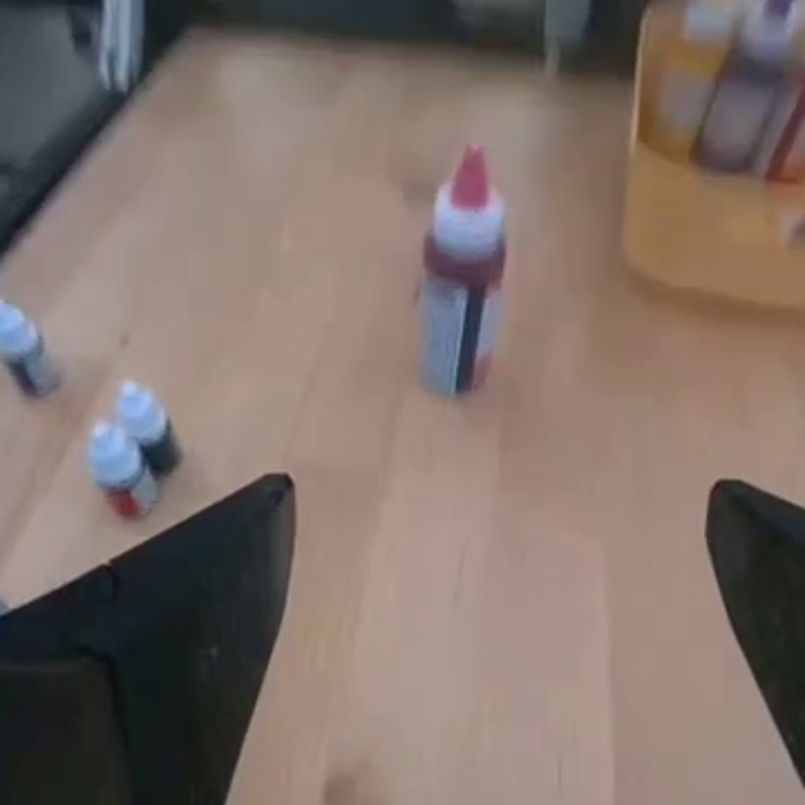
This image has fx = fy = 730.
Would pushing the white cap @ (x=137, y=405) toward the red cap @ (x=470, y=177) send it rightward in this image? yes
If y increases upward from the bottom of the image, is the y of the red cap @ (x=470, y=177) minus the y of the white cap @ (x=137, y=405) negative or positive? positive
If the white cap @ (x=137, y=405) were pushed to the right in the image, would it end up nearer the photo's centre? yes
